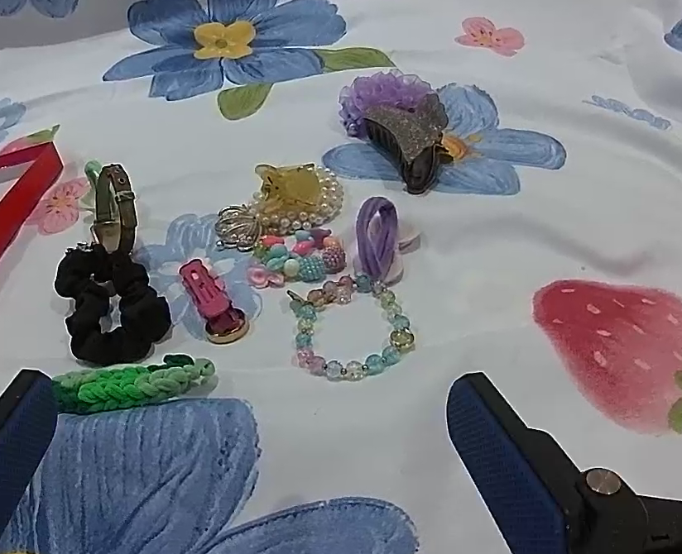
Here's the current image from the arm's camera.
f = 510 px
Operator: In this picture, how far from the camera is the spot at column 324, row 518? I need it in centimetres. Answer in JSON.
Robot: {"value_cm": 17.3}
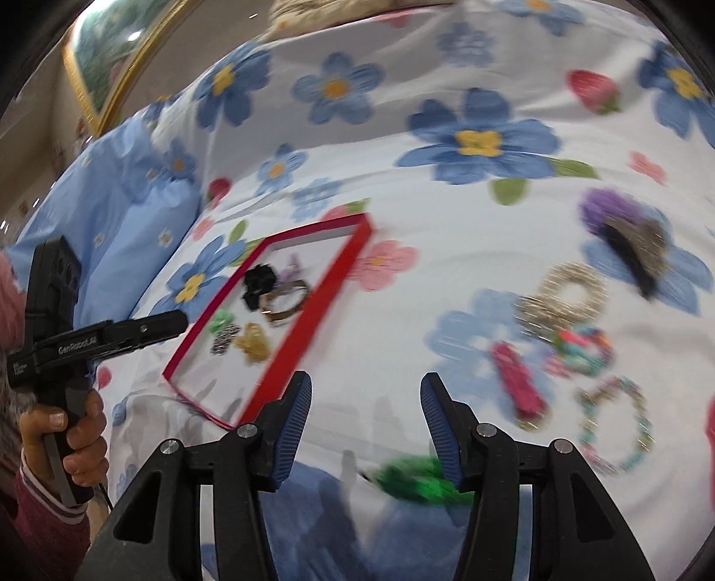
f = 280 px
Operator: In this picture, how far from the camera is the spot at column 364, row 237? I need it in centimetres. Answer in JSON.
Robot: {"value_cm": 32.7}
